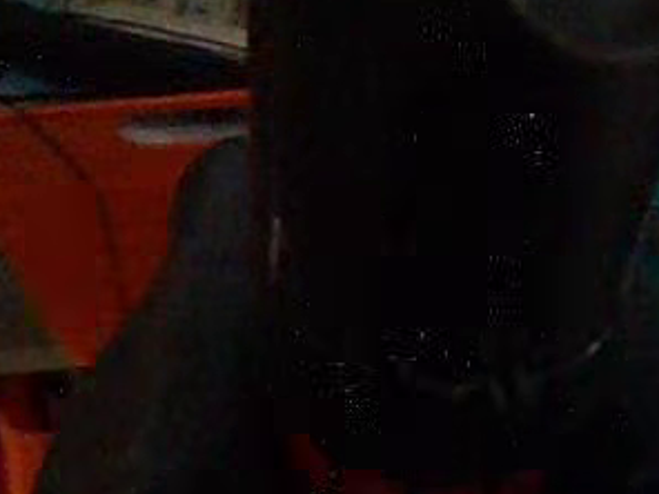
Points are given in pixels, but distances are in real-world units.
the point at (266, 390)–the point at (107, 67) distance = 40.1 cm.
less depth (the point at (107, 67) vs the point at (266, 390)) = The point at (266, 390).
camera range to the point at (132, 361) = 6.3 cm.
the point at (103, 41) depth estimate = 43.3 cm.
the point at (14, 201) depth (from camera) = 41.1 cm.
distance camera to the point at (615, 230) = 5.3 cm.
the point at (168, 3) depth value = 44.1 cm.
